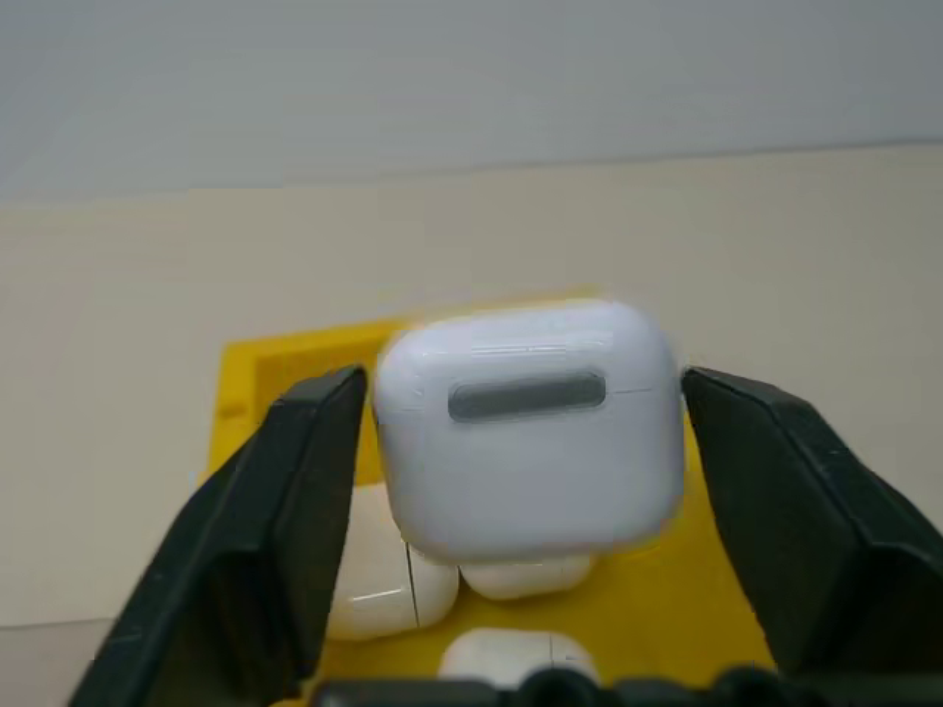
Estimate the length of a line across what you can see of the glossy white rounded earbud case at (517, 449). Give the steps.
Actual size ≈ 4.8 cm
Edges: (385, 467), (683, 428)
Size in pixels = sqrt((683 - 385)^2 + (467 - 428)^2) = 301 px
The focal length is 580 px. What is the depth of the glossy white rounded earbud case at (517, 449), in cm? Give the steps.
Depth = focal length * actual size / size in pixels = 580 * 4.8 / 301 = 9.2 cm
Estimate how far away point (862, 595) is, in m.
0.062
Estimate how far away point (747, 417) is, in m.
0.081
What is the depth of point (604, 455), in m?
0.090
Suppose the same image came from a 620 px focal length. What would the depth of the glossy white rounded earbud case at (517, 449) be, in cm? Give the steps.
Depth = focal length * actual size / size in pixels = 620 * 4.8 / 301 = 9.9 cm
